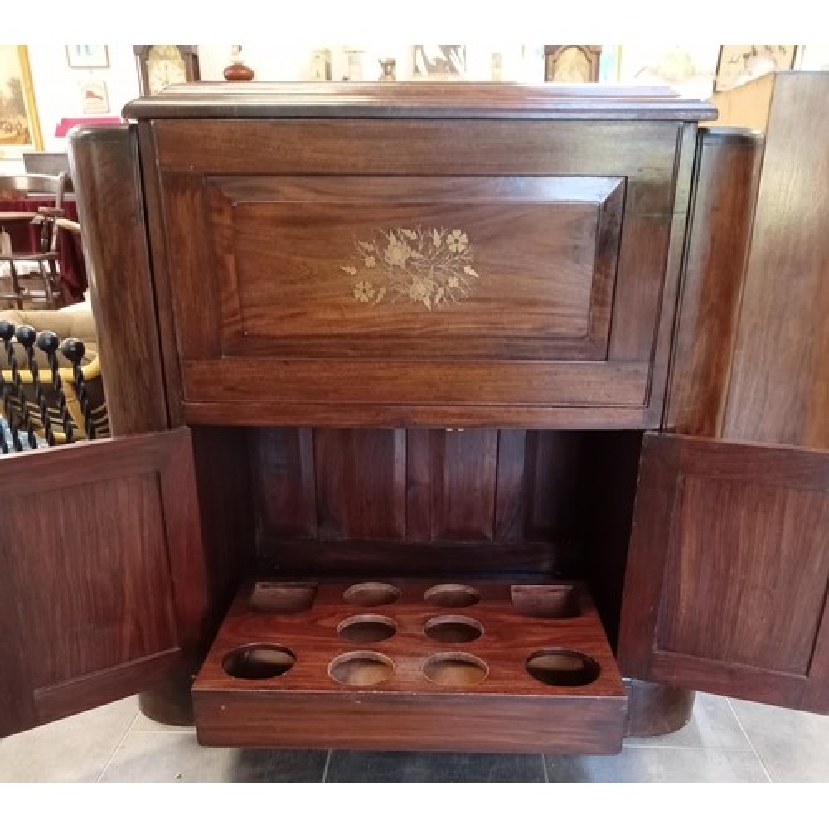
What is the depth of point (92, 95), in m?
4.707
